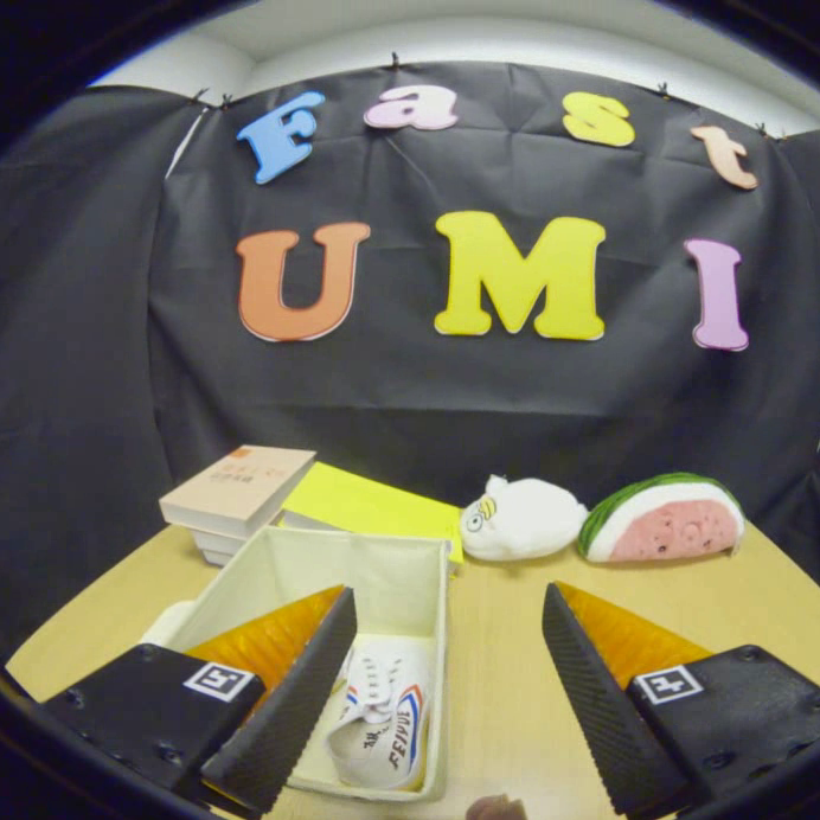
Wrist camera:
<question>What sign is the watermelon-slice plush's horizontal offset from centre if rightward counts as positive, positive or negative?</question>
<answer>positive</answer>
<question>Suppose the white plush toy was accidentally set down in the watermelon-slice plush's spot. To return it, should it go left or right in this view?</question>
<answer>left</answer>
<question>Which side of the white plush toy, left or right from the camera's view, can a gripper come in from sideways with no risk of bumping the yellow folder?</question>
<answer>right</answer>
